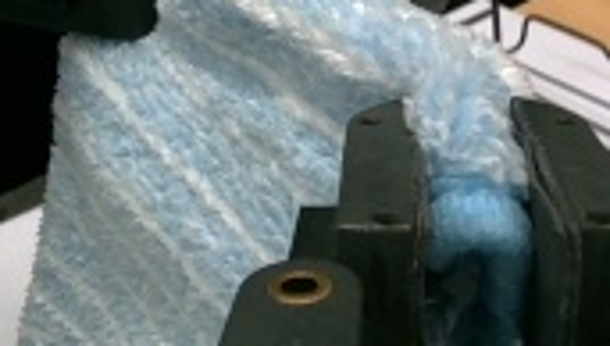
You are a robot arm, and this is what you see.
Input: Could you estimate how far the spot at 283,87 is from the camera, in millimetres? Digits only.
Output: 148
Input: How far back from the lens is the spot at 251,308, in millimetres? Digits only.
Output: 68
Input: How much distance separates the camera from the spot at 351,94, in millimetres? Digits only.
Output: 125
